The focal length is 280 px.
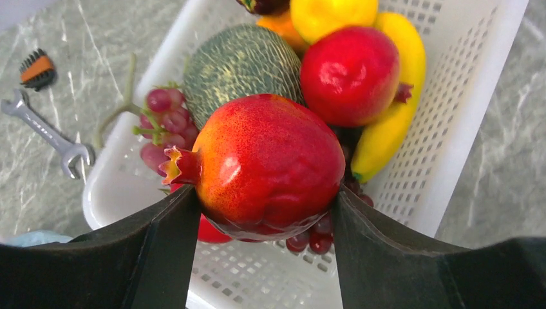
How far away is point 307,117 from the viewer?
0.127m

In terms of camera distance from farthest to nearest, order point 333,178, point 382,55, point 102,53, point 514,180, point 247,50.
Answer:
point 102,53, point 514,180, point 247,50, point 382,55, point 333,178

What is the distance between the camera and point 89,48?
439 mm

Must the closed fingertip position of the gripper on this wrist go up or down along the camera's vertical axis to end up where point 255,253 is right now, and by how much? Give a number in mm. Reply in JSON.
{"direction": "down", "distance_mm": 79}

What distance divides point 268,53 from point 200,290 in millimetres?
185

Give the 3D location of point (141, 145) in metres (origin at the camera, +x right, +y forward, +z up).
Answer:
(-0.130, 0.264, 0.008)

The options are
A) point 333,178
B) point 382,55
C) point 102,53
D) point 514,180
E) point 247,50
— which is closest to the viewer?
point 333,178

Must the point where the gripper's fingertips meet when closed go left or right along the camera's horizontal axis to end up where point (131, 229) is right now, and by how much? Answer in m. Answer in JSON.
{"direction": "left", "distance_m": 0.038}

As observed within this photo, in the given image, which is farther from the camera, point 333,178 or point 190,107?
point 190,107

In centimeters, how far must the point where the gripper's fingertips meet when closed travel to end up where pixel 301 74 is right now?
11.0

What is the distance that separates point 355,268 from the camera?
95mm

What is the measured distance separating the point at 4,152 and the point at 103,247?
0.534 metres

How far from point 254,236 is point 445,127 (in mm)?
162

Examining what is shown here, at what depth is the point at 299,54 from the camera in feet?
0.849

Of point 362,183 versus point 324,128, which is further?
point 362,183

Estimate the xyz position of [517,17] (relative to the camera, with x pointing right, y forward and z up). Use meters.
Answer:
(0.167, 0.192, 0.095)

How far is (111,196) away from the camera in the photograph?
0.251 m

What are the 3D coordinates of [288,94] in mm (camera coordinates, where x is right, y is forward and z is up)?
(8, 221, 46)

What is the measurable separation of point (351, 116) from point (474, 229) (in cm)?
17.0

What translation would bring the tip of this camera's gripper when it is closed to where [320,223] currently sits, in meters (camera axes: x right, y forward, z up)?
(0.042, 0.089, -0.041)

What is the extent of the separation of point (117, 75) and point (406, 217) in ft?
1.394

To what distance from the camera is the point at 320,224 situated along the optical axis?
0.239 meters

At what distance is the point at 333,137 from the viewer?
13.0cm

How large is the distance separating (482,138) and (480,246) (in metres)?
0.103

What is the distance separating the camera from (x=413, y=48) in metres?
0.228

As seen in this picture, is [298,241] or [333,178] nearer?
[333,178]

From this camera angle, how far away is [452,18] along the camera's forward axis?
0.829 ft
